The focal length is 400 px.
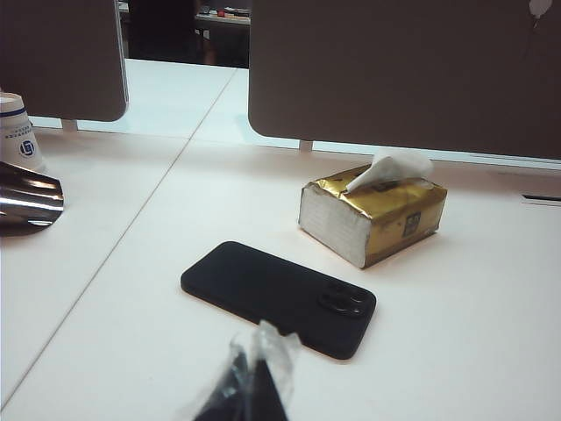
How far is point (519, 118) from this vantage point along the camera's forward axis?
0.649 m

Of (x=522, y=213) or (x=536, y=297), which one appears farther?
(x=522, y=213)

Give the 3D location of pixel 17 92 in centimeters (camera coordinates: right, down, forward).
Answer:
(-42.7, -18.8, 62.9)

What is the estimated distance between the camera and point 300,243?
0.429 meters

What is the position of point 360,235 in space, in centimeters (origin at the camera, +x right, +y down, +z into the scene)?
(7.0, 2.3, 38.3)

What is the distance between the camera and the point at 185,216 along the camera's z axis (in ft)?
1.514

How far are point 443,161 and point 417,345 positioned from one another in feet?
1.503

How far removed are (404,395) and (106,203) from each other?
38.2cm

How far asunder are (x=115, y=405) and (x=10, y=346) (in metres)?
0.098

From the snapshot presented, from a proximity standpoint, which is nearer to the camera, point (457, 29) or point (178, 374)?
point (178, 374)

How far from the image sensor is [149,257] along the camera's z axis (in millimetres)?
387

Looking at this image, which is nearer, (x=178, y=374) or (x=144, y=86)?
(x=178, y=374)

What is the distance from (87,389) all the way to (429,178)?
533 mm

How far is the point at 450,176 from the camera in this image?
633 mm

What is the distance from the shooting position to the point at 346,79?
0.621 metres

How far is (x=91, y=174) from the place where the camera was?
54.1 centimetres

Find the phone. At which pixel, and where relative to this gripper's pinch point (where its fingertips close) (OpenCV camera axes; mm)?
(279, 297), offset (2, 35, 240)

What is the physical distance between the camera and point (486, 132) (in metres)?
0.662
